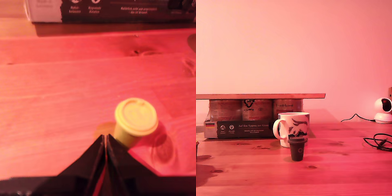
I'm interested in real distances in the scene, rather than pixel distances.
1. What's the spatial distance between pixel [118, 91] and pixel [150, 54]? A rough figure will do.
~0.09 meters
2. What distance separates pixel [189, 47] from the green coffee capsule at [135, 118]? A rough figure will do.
~0.20 meters
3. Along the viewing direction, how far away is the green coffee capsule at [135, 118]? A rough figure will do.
~0.12 meters
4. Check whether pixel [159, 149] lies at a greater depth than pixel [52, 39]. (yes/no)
no
